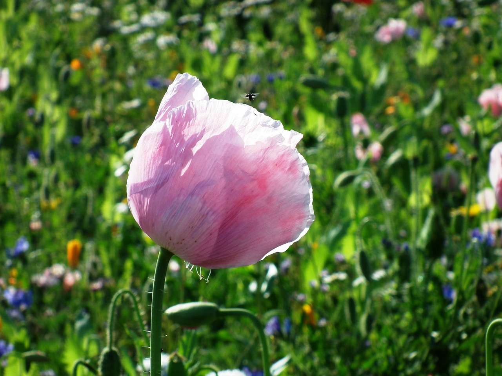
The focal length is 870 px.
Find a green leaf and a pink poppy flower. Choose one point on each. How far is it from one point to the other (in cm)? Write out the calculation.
Green leaf: pixel (426, 48), depth ≈ 121.3 cm
Pink poppy flower: pixel (219, 180), depth ≈ 37.1 cm
Offset across the image ≈ 32.1 cm
Depth offset = 121.3 − 37.1 = 84.2 cm
Straight-line distance = √(offset across the image² + depth offset²) = √(32.1² + 84.2²) = 90.1 cm
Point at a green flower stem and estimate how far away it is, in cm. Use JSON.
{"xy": [466, 224], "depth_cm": 61.0}
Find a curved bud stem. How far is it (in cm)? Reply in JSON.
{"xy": [113, 315], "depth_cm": 48.0}
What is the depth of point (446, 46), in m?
1.59
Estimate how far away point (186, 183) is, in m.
0.37
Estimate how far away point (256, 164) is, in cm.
37.1
